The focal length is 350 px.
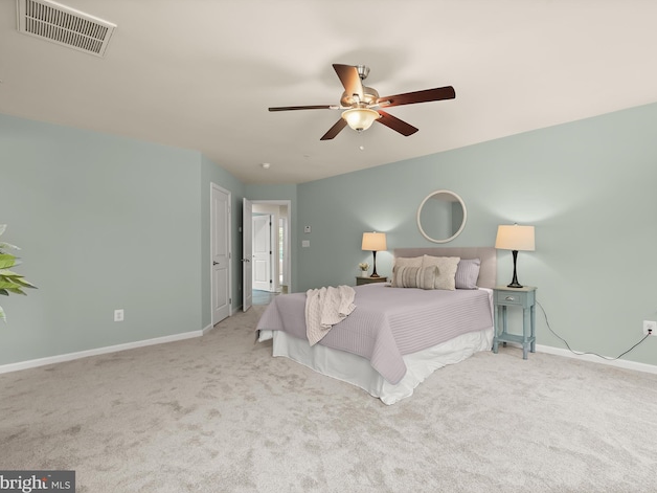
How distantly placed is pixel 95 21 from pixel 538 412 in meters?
3.48

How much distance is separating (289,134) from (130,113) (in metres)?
1.48

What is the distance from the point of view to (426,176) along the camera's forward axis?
4.57 meters

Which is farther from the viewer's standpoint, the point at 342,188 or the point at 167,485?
the point at 342,188

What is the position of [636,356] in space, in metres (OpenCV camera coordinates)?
(2.70, 0.96, 3.04)

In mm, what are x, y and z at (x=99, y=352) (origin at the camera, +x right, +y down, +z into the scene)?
(-2376, 1098, 3609)

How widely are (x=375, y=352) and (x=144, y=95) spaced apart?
2656 mm

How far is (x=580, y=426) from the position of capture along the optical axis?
6.80 ft

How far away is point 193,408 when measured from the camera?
233 centimetres

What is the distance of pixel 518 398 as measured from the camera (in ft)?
8.12

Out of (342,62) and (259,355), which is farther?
(259,355)

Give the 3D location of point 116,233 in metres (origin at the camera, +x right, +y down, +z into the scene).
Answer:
(-2.29, -0.14, 3.75)

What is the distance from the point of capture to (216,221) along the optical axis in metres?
4.96

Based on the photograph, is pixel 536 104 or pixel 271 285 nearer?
pixel 536 104

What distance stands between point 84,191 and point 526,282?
4.71 meters

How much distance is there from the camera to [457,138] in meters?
3.87

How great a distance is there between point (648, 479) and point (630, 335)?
1.92 metres

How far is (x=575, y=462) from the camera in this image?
1.73 m

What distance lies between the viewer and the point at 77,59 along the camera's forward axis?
2.22 meters

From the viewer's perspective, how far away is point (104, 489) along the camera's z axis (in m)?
1.55

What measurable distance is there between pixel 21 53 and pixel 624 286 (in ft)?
16.1

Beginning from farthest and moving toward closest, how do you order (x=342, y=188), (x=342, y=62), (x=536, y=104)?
(x=342, y=188) → (x=536, y=104) → (x=342, y=62)

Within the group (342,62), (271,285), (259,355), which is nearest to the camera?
(342,62)
